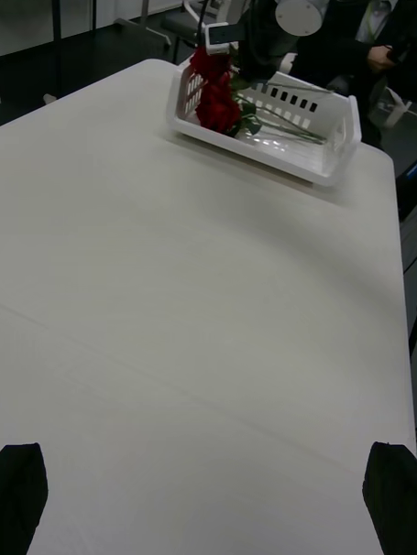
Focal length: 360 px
Query: Is it the point at (95, 446) or the point at (394, 542) that's closer to the camera?
Result: The point at (394, 542)
Query: i need the depth for the point at (179, 18)
Use m. Round it.
Result: 2.33 m
Query: Where along the depth axis is the point at (21, 325), counting from the camera? Use m. Round it.
Result: 0.37 m
Query: How far is the point at (300, 364) from where the picture was taken? Use m. Round it.
Result: 0.43 m
Query: Is the point at (104, 360) less than 0.2 m from the camera?
Result: No
Query: How far is the point at (173, 336) from where the picture was taken? Use m. Round it.
Result: 0.41 m
